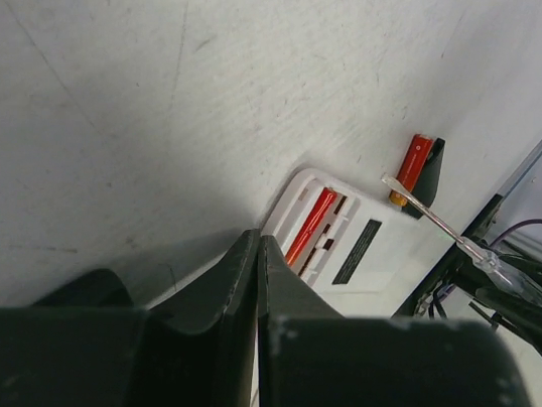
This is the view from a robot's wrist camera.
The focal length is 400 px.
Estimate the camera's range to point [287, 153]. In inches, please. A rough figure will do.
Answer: 6in.
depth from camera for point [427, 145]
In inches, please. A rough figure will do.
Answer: 9in.
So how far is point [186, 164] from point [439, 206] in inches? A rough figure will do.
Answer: 11in.
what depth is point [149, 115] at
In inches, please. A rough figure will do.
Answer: 4in.
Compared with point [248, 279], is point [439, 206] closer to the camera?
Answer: No.
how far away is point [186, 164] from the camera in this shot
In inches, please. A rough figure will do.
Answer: 5in.
